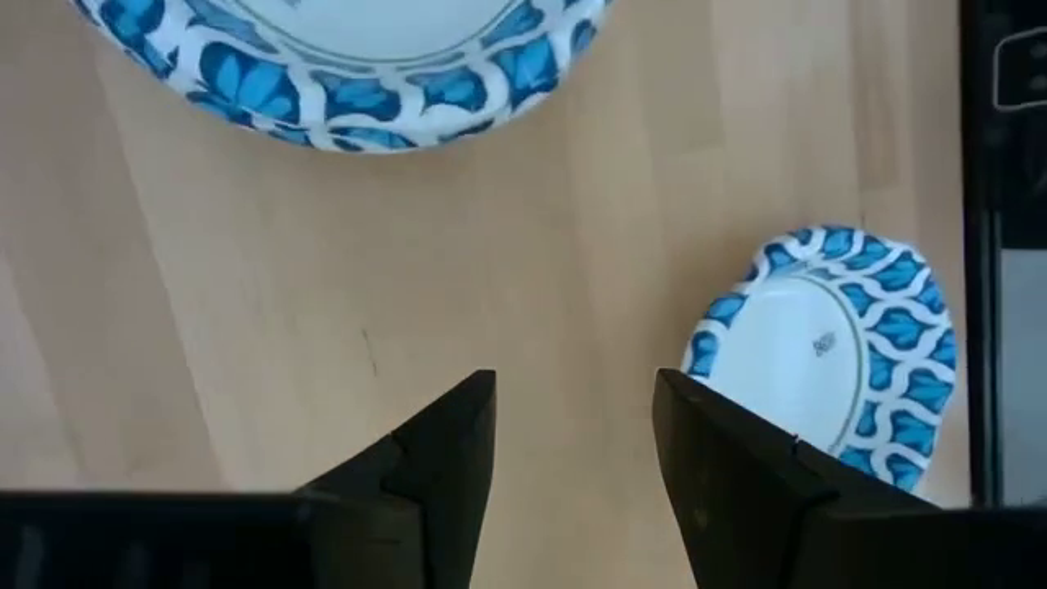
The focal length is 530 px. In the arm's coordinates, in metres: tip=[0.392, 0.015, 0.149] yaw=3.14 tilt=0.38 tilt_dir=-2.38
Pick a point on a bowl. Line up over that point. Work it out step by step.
Bowl: pixel (823, 346)
Where the gripper would land: (464, 315)
Gap right in the picture ≈ 0.220 m
Gap up in the picture ≈ -0.028 m
Picture right, in the arm's axes = (cos(yaw), sin(yaw)) = (cos(3.14), sin(3.14)) = (-1.000, 0.002)
Picture up, in the arm's axes = (-sin(yaw), cos(yaw)) = (-0.002, -1.000)
Move = gap right × picture right + gap up × picture up = 0.220 × (-1.000, 0.002) + (-0.028) × (-0.002, -1.000) = (-0.220, 0.028) m
Goal = tip + move = (0.392, 0.015) + (-0.220, 0.028) = (0.172, 0.043) m
Distance to move = √((-0.220)² + 0.028²) = 0.222 m
Lined up already (within 0.02 m)? 0.222 ≥ 0.02, so no
